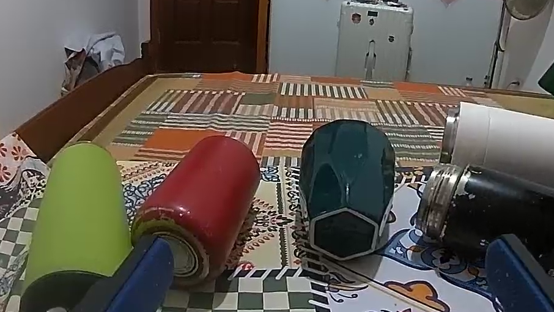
Q: To push the lime green cup near (76,219) away from the teal faceted cup near (345,195), which side of the lime green cup near (76,219) does my hand go on, left or right, from the camera's view?
Options: left | right
A: right
Q: Picture this frame reflected across its vertical center line. On which side of the lime green cup near (76,219), right or left, does the teal faceted cup near (345,195) land?
Options: left | right
A: left
